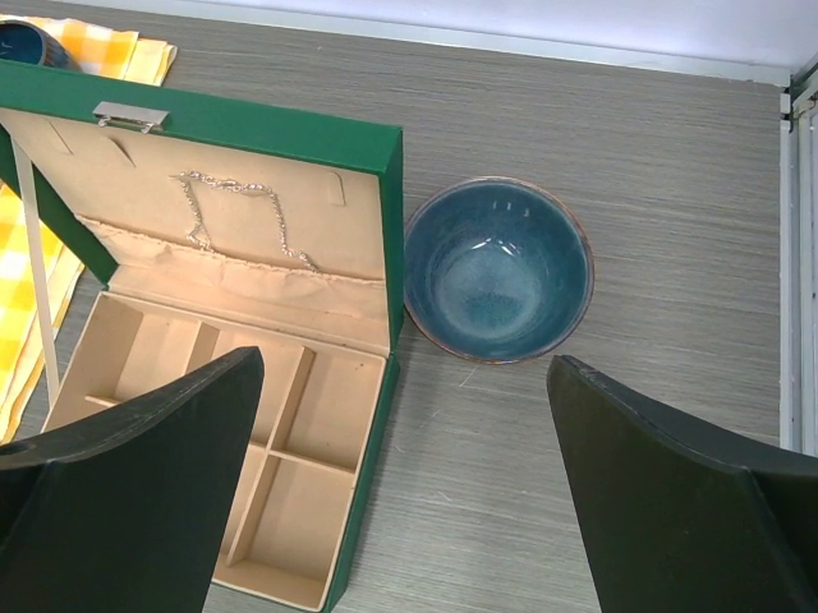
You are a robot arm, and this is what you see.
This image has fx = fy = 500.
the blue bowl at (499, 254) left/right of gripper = Right
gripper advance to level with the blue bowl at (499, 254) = 21.3 cm
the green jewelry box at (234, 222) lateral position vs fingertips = Left 10.2 cm
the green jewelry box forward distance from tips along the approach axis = 14.4 cm
